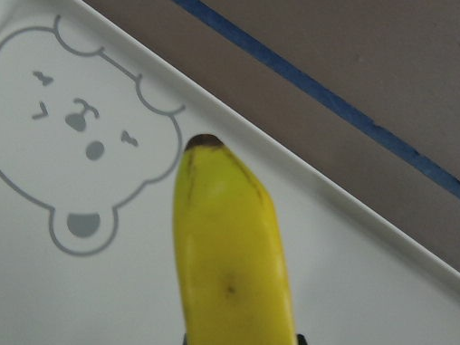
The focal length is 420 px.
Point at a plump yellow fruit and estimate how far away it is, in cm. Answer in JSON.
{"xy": [232, 274], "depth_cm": 11.9}
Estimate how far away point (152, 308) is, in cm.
21.9
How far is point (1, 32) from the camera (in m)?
0.23
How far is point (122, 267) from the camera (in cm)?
22.0
